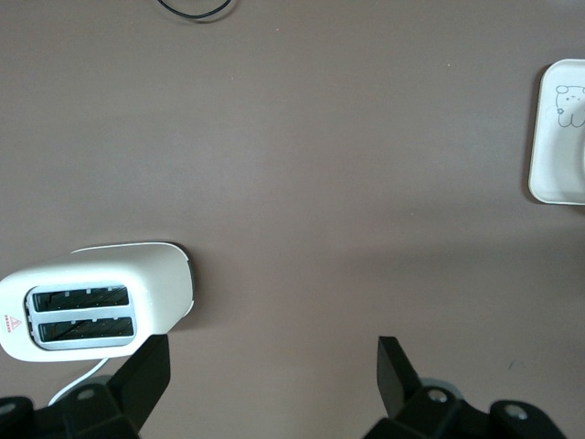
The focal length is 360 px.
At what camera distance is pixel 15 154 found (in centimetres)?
60.0

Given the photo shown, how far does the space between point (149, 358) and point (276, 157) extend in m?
0.481

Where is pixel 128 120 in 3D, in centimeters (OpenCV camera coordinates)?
(-27.8, -17.2, 58.7)

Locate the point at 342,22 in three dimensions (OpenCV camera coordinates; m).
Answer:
(0.075, -0.319, 0.559)

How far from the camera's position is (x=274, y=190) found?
59.1 centimetres

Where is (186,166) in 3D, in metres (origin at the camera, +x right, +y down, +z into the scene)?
(-0.181, -0.095, 0.592)

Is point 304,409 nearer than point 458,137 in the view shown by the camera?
No

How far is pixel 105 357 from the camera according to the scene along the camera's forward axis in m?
0.476

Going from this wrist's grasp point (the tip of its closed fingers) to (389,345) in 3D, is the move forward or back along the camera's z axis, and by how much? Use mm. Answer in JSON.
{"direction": "back", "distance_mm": 27}

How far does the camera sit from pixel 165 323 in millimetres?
490

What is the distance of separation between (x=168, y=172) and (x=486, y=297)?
57.8 cm

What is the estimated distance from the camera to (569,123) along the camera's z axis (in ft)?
1.827

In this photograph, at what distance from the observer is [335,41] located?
56.2cm

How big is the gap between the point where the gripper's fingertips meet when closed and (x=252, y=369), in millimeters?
507

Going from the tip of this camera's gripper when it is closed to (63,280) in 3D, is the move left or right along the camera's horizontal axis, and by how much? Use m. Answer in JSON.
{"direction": "left", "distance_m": 0.294}

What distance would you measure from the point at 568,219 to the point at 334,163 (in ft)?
1.301

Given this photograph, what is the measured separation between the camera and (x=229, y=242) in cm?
60.4

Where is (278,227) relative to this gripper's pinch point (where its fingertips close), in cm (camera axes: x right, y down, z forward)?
(-1.8, -5.6, 43.3)

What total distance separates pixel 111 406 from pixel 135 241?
552 millimetres

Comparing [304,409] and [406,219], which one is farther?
[304,409]

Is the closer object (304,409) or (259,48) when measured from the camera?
(259,48)

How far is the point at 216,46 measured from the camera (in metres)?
0.570

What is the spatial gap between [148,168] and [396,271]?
45.2 centimetres

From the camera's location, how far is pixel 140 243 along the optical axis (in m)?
0.604

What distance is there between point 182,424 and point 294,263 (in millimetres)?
365
